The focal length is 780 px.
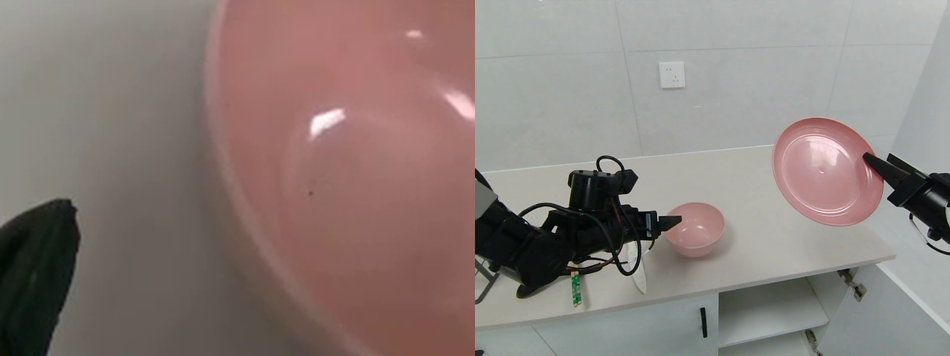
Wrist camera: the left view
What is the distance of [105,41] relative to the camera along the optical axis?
23.2 centimetres

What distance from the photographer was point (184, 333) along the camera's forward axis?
19.9 centimetres

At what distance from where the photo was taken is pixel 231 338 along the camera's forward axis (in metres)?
0.202

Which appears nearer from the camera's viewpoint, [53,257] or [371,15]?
[53,257]

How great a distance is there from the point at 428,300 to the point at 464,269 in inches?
0.64

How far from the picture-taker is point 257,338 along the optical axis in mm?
203

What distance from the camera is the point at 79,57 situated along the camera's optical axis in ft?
0.748

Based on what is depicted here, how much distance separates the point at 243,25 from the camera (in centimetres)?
19.8

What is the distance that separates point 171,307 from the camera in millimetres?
202

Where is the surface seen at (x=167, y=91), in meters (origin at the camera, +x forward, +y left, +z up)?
(0.230, 0.019, 0.024)

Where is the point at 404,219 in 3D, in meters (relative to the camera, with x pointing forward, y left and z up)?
(0.229, -0.050, -0.013)

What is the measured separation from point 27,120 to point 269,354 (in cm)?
9.0

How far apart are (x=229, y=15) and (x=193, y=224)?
0.061 metres

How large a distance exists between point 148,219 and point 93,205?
1.4cm

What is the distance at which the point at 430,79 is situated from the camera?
0.248 meters

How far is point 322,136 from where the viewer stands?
234mm

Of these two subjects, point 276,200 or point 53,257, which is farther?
point 276,200

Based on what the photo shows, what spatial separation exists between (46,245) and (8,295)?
0.014 meters

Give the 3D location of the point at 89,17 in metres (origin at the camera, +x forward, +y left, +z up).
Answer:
(0.234, 0.041, 0.045)

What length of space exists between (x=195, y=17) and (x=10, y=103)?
0.200ft
